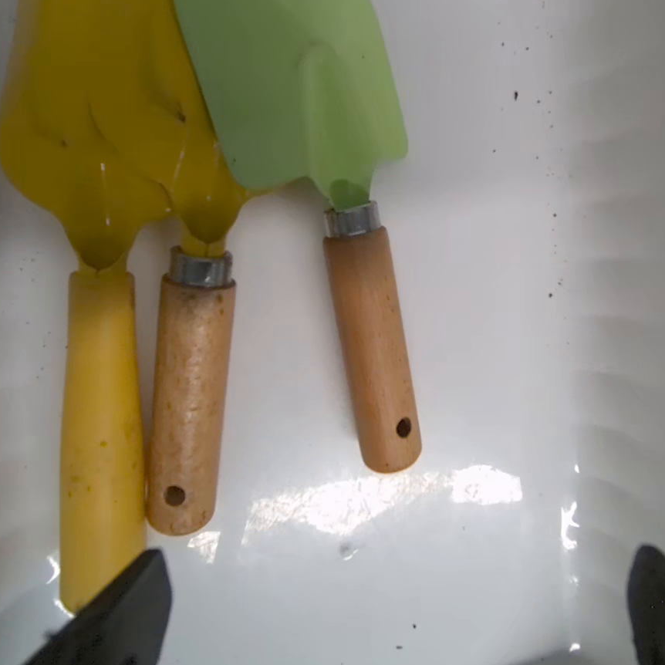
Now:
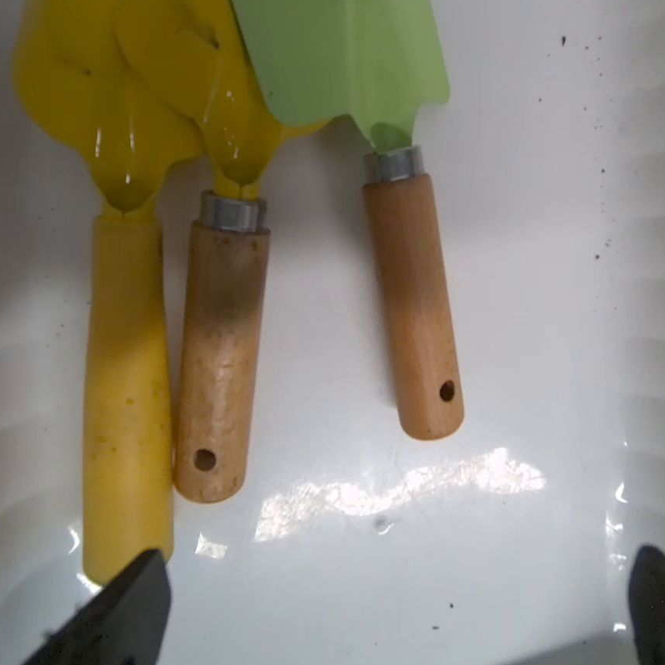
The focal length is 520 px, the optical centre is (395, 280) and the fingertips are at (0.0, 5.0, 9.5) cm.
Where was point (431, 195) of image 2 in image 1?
[387, 247]
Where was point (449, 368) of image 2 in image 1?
[406, 406]
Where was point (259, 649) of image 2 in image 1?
out of view
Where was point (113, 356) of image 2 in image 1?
[87, 403]
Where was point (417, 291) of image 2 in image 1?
[374, 336]
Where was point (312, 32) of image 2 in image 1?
[272, 102]
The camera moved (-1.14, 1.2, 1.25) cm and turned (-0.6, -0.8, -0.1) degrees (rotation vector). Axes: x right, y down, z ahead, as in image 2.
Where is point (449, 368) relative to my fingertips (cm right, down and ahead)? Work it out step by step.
Same point in image 1: (406, 406)
Lens distortion: small
Without the rotation = (406, 406) rotated by (0.6, 0.8, 0.1) degrees = (413, 400)
Disparity in x = 413 - 449 = -36 px
Pixels from centre = 413 - 395 = 18 px
Depth = (focal length * move right - pixels from centre * move ahead) / disparity = (520 * (-1.14) - 18 * 1.25) / (-36) = (-592.8 - 22.5) / (-36) = -615.3 / (-36) = 17.1 cm
Right of the camera: about 1.8 cm
Down from the camera: about 2.7 cm
From the fingertips = (right, down, depth) - fingertips = (1.8, 2.7, 17.1) - (0.0, 5.0, 9.5) = (1.8, -2.3, 7.6) cm
Between the fingers? no
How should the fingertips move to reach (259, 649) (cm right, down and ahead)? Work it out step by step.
Same point in image 1: out of view, so can't triangulate
Estimated depth: about 18.2 cm
Right of the camera: about -4.8 cm
Down from the camera: about 12.1 cm
From the fingertips = (right, down, depth) - fingertips = (-4.8, 12.1, 18.2) - (0.0, 5.0, 9.5) = (-4.8, 7.1, 8.7) cm
Between the fingers? no
